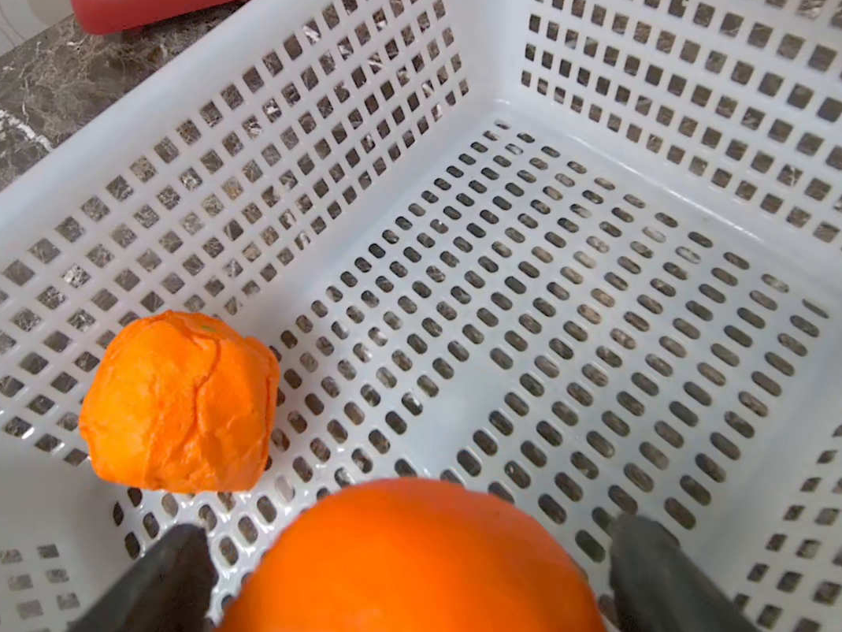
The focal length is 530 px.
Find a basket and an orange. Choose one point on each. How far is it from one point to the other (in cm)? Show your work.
Basket: at (660, 185), depth ≈ 24.5 cm
Orange: at (177, 415), depth ≈ 17.2 cm
Gap across the image ≈ 20.7 cm
Depth gap = 24.5 - 17.2 = 7.3 cm
Straight-line distance = √(gap across the image² + depth gap²) = √(20.7² + 7.3²) = 21.9 cm
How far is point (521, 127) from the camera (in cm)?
28.3
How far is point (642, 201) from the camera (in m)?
0.245
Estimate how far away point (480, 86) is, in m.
0.291
